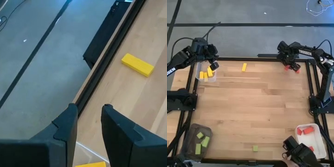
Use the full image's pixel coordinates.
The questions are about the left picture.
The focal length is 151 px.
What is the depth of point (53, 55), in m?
1.60
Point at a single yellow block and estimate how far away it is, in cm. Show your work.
Position in the image: (137, 65)
Opposite edges: (122, 57), (151, 72)
Size in the image = √((151 − 122)² + (72 − 57)²) = 33 px
True size ≈ 7.5 cm
Distance = focal length × true size / size in the image = 151 × 7.5 / 33 = 34.3 cm
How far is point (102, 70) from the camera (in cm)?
37.5
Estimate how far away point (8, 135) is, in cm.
138.9
